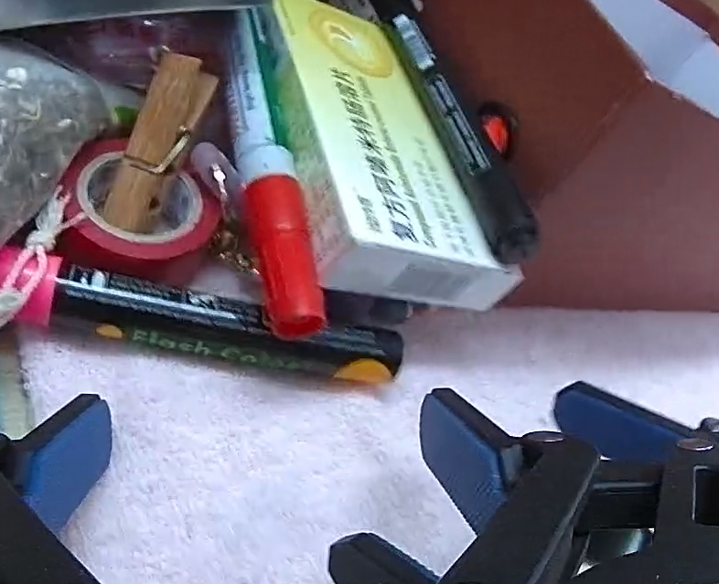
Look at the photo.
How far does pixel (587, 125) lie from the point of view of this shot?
about 188 mm
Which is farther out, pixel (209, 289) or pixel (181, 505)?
pixel (209, 289)
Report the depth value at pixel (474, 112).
about 220 mm
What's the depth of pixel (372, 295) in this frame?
about 196 mm
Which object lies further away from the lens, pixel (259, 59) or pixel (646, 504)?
pixel (259, 59)
